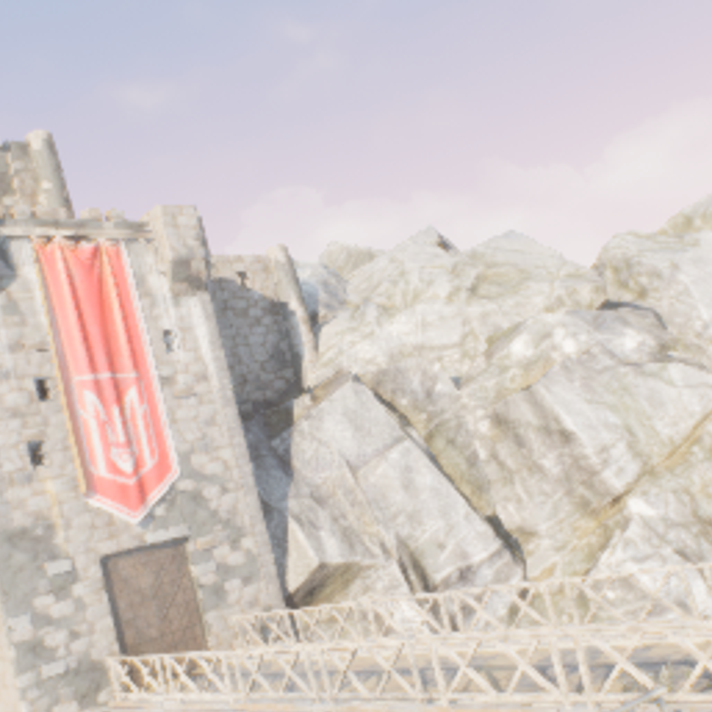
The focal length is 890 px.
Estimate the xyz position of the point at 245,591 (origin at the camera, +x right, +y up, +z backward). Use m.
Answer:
(-3.59, -7.63, -27.91)

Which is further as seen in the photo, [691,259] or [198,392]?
[691,259]

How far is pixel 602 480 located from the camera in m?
30.9

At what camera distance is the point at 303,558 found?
29.9 m

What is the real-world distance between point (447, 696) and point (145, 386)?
15836mm

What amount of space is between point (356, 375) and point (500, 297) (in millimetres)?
7331

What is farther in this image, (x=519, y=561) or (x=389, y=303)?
(x=389, y=303)

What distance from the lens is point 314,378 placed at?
3566 centimetres

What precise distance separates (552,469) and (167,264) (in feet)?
50.7

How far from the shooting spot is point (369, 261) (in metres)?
44.3

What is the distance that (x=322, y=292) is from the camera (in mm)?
39223

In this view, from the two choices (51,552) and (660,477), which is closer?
(51,552)

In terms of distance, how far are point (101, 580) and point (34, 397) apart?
5579 mm

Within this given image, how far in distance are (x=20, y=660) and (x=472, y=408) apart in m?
19.2

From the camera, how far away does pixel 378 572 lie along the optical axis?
30493mm

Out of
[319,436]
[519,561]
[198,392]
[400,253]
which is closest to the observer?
[198,392]

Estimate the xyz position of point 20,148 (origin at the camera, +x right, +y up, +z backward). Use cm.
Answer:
(-1251, 761, -3308)

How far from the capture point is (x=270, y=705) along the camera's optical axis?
60.4ft

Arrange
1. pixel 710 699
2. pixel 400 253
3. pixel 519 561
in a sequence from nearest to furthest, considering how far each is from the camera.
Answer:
pixel 710 699 → pixel 519 561 → pixel 400 253

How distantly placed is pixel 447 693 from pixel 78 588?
1331 cm

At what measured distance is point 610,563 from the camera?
2964cm

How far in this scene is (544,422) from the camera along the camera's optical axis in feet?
108

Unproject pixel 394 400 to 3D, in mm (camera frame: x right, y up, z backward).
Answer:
(1490, -1878, -35305)
